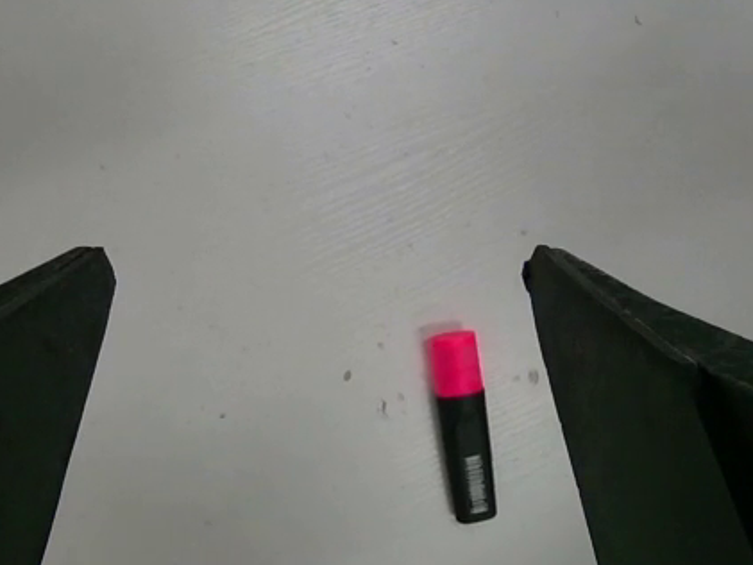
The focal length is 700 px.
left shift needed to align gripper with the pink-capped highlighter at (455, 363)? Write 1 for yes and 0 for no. 0
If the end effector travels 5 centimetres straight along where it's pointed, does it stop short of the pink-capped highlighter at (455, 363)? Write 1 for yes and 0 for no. 1
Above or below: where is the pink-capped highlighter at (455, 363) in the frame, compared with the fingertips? below
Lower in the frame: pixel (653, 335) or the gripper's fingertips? pixel (653, 335)
